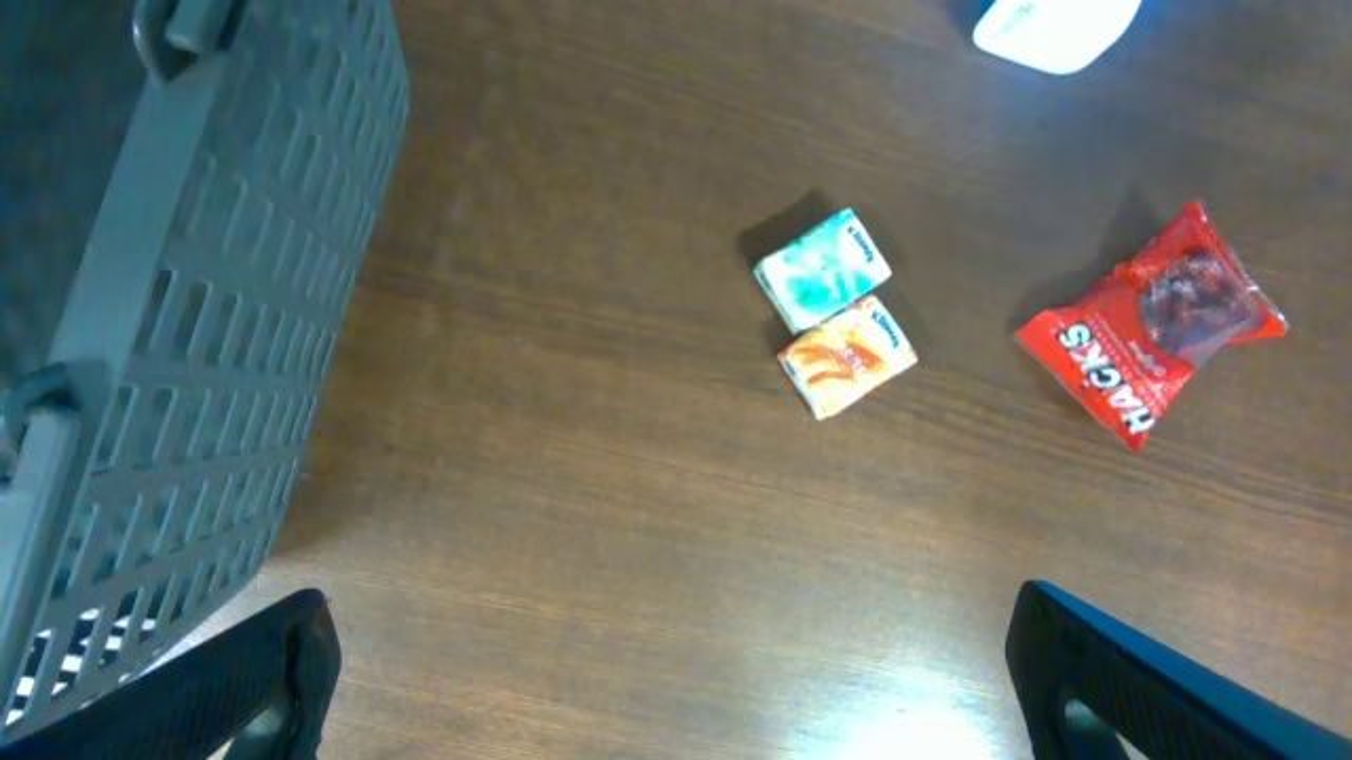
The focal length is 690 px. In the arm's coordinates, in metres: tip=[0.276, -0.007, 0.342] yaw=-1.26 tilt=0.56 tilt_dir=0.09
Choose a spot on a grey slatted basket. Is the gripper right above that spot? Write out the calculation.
Grey slatted basket: at (161, 378)
Going straight down, the gripper lands at: (601, 480)
Error right in the picture ≈ -0.152 m
Error up in the picture ≈ 0.045 m
Picture right, in the arm's axes = (cos(yaw), sin(yaw)) = (cos(-1.26), sin(-1.26)) = (0.306, -0.952)
Picture up, in the arm's axes = (-sin(yaw), cos(yaw)) = (0.952, 0.306)
Move = error right × picture right + error up × picture up = -0.152 × (0.306, -0.952) + 0.045 × (0.952, 0.306) = (-0.004, 0.158) m
New position = tip + move = (0.276, -0.007) + (-0.004, 0.158) = (0.272, 0.151) m
Length of the move = √((-0.004)² + 0.158²) = 0.158 m
Lined up (within 0.02 m)? 0.158 ≥ 0.02, so no
